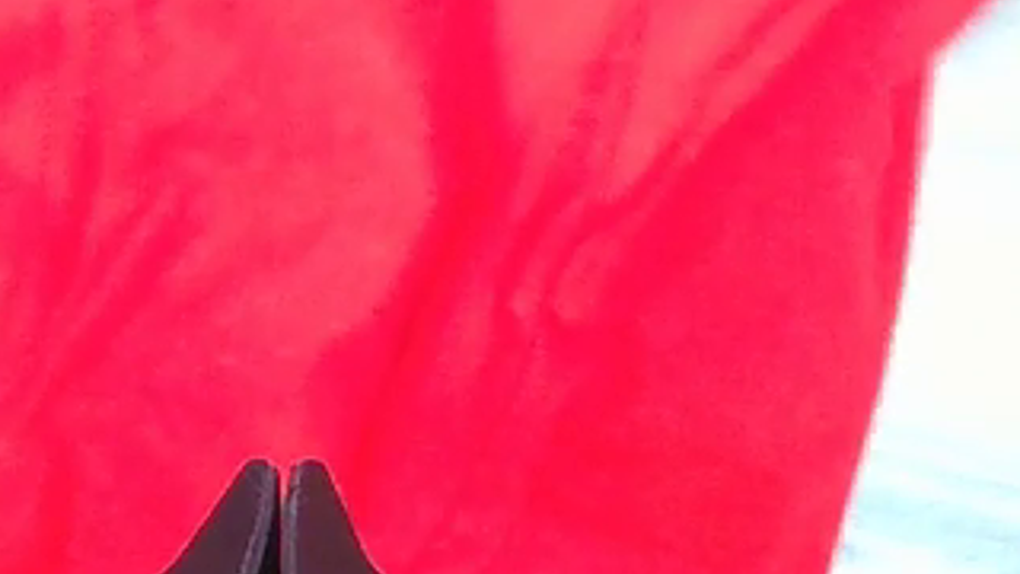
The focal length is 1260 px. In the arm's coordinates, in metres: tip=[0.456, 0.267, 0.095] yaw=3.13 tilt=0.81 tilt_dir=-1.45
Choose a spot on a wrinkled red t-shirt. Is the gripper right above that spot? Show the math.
Wrinkled red t-shirt: at (262, 129)
Going straight down, the gripper lands at: (353, 405)
Error right in the picture ≈ -0.016 m
Error up in the picture ≈ 0.050 m
Picture right, in the arm's axes = (cos(yaw), sin(yaw)) = (cos(3.13), sin(3.13)) = (-1.000, 0.012)
Picture up, in the arm's axes = (-sin(yaw), cos(yaw)) = (-0.012, -1.000)
Move = error right × picture right + error up × picture up = -0.016 × (-1.000, 0.012) + 0.050 × (-0.012, -1.000) = (0.015, -0.050) m
Target = tip + move = (0.456, 0.267) + (0.015, -0.050) = (0.471, 0.217) m
Length of the move = √(0.015² + (-0.050)²) = 0.052 m
Lined up (within 0.02 m)? 0.052 ≥ 0.02, so no
